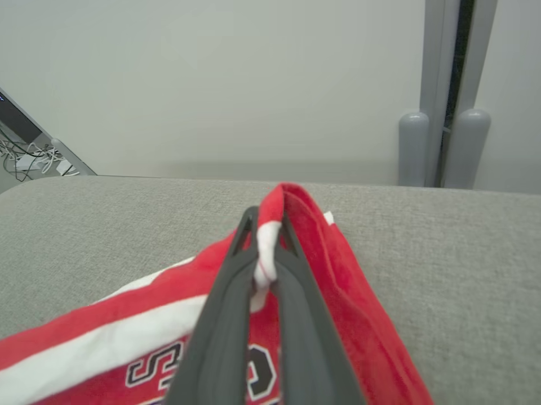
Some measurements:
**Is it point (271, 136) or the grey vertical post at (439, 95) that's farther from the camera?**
point (271, 136)

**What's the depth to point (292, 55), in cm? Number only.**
38.5

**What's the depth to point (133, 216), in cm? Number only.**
24.6

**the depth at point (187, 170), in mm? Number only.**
718

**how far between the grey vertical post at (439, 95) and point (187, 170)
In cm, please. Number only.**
56.9

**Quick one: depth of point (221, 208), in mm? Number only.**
220

